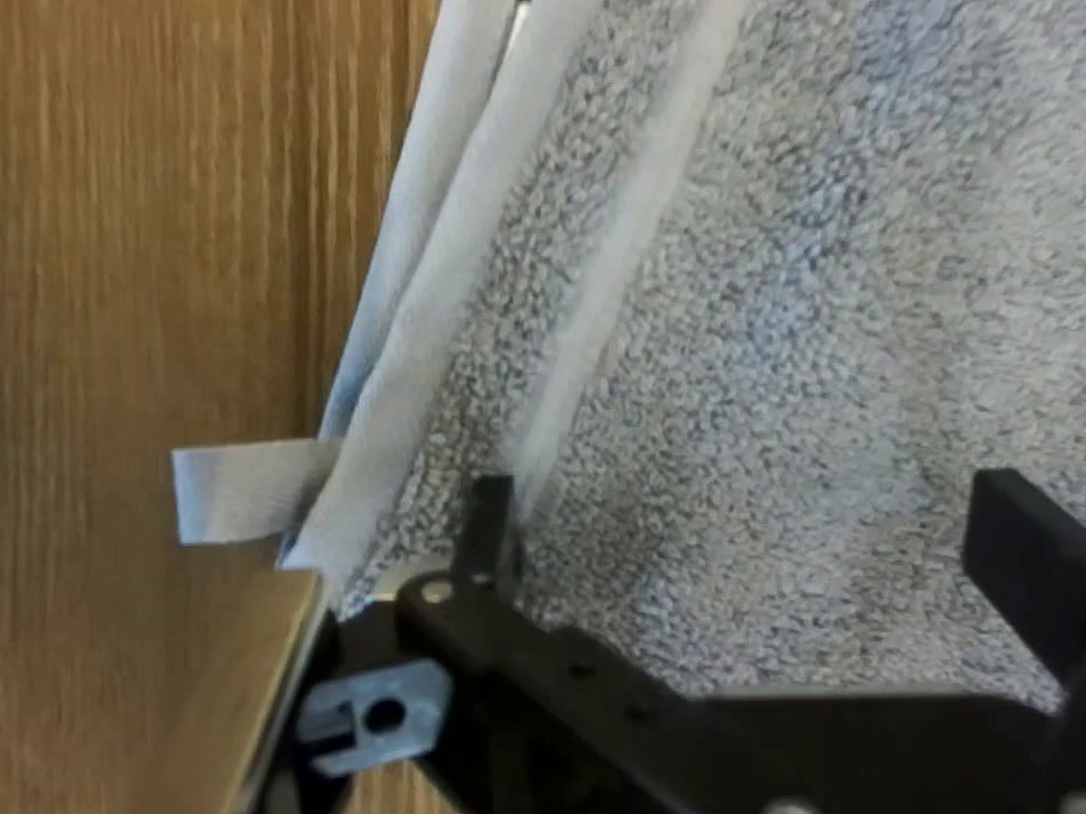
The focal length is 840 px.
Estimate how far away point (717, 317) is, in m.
0.16
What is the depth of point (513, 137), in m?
0.16
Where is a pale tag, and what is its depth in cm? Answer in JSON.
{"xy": [249, 492], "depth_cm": 16.3}
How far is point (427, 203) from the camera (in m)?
0.16
